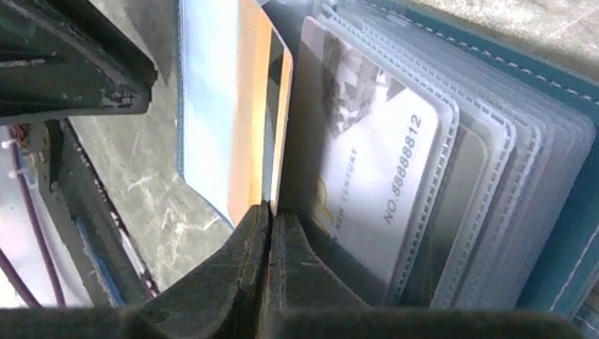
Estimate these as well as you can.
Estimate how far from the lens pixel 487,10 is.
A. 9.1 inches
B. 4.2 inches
B

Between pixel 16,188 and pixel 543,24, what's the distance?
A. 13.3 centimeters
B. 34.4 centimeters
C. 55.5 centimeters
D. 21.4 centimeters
C

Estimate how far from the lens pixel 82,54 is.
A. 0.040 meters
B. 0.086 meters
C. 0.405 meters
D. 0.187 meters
D

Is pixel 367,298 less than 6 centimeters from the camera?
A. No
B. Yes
A

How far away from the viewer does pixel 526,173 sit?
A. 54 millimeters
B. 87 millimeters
B

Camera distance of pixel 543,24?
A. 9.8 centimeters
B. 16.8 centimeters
A

